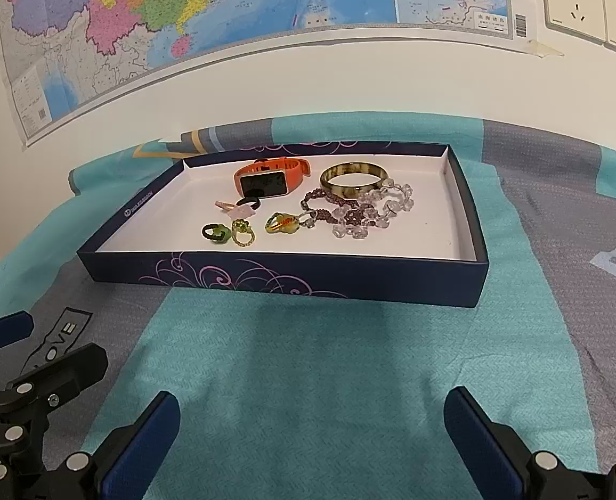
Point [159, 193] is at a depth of 33 centimeters.
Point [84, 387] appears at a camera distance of 11 centimeters.
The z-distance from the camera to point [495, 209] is 24 centimeters.
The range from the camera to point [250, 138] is 41 centimeters.
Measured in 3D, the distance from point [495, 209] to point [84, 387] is 30 centimeters.
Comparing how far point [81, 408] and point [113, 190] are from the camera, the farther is point [113, 190].
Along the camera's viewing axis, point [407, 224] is 23 centimeters out.
